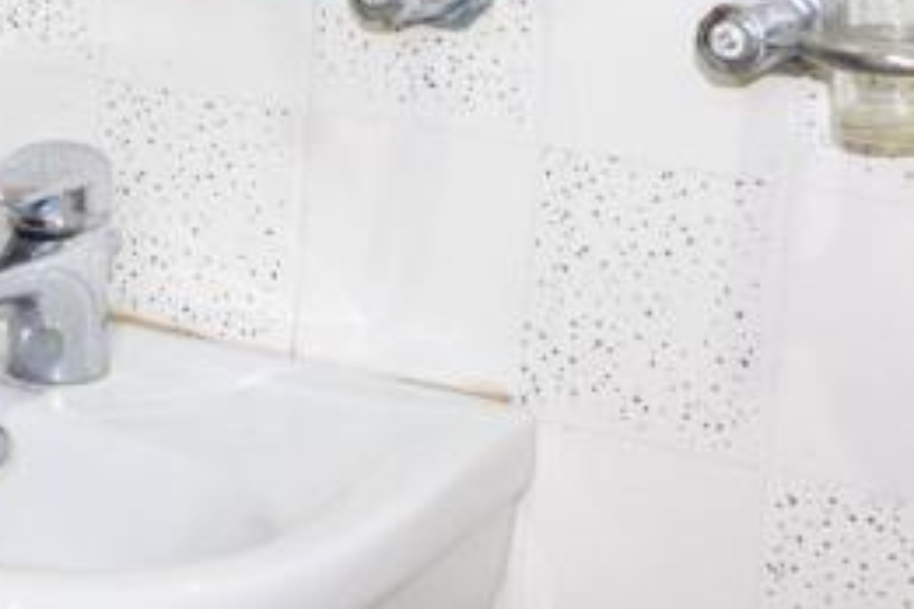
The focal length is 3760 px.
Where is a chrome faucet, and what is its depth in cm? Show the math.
Position in the image: (33, 264)
Edge pixels: (8, 372), (71, 145)
Size in the image = √((71 - 8)² + (372 - 145)²) = 236 px
True size ≈ 11.8 cm
Distance = focal length · true size / size in the image = 3760 · 11.8 / 236 = 188.0 cm
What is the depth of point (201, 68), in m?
1.928
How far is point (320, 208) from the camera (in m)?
1.896
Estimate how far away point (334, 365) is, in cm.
189.4
